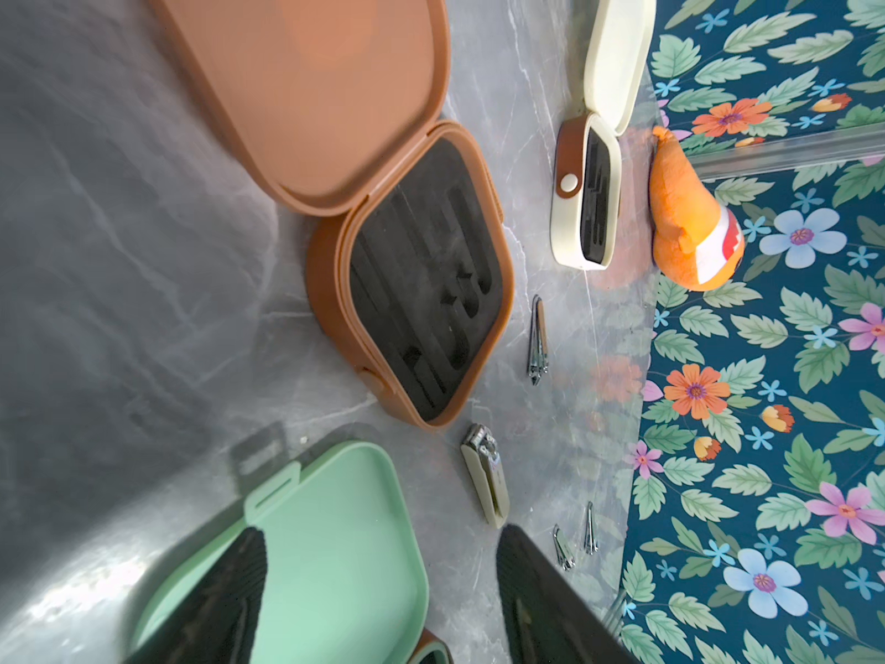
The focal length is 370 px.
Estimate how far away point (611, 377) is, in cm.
46.8
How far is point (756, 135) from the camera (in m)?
0.567
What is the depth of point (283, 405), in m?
0.133
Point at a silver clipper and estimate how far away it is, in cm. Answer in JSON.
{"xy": [537, 339], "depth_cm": 28.1}
